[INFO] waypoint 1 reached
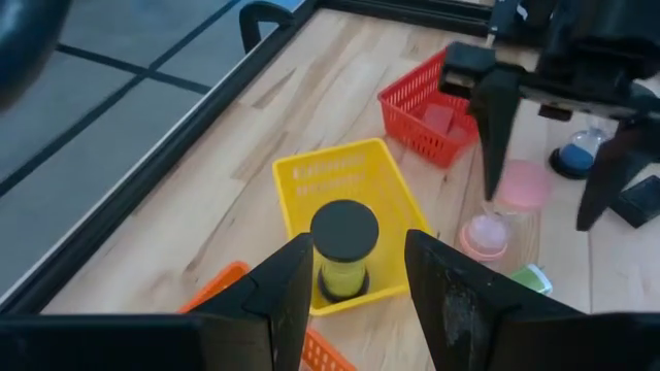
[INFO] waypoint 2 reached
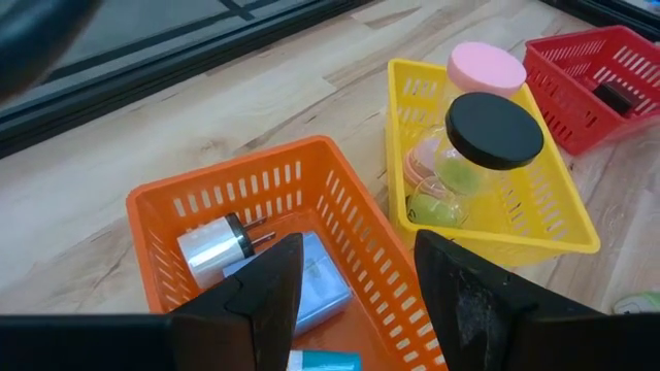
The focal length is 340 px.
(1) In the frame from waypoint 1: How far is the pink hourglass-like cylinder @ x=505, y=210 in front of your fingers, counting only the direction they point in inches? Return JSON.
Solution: {"answer_in": 5.7}
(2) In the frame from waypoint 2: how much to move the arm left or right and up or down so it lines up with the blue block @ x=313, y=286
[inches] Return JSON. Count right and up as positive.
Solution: {"right_in": -0.8, "up_in": -2.0}
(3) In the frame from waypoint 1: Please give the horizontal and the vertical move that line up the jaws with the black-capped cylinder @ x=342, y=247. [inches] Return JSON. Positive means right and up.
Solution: {"right_in": -0.1, "up_in": -2.1}
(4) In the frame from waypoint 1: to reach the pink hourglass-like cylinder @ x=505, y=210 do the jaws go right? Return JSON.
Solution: {"answer": true}
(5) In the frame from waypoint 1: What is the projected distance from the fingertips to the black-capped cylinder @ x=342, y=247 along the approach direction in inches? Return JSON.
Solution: {"answer_in": 3.7}
